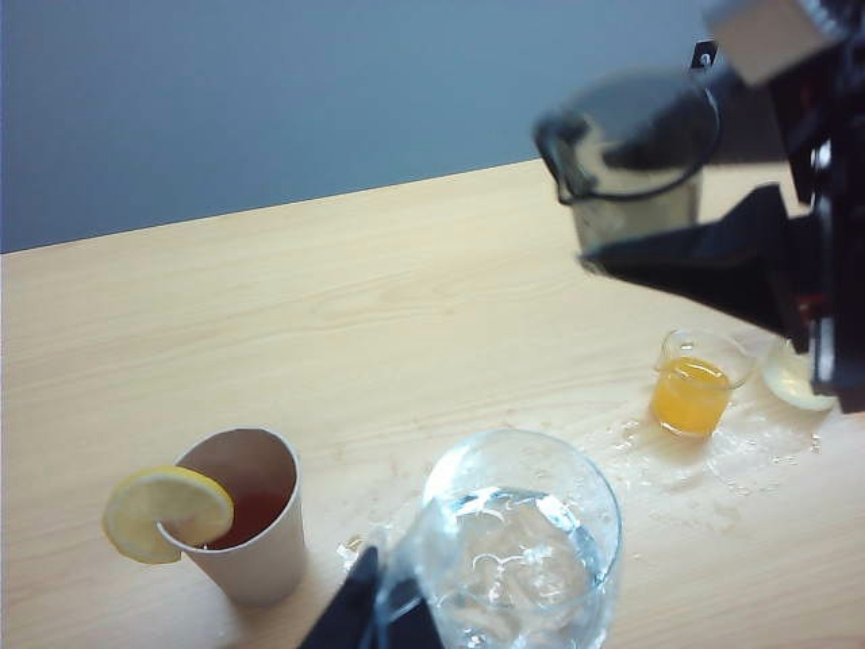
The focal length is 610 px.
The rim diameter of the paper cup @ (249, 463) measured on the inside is 2.7 inches.
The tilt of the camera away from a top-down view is 47 degrees.
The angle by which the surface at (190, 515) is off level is 78 degrees.
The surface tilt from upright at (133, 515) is 28 degrees.
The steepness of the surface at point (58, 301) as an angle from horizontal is 0 degrees.
